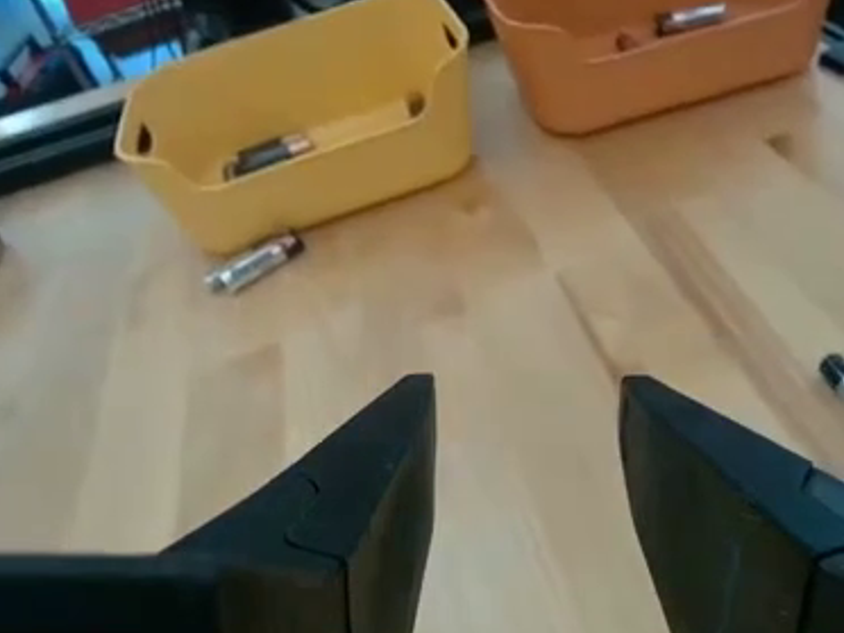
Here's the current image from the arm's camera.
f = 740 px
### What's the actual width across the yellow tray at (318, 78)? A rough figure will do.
The yellow tray at (318, 78) is approximately 0.19 m in width.

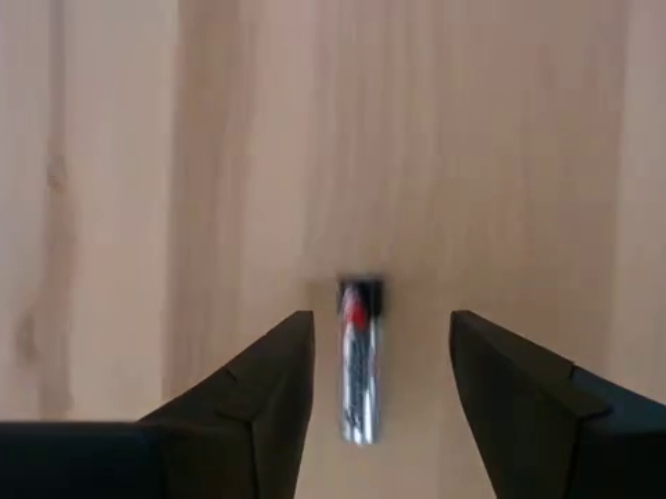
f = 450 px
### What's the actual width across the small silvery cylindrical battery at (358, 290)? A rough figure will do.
The small silvery cylindrical battery at (358, 290) is approximately 0.01 m in width.

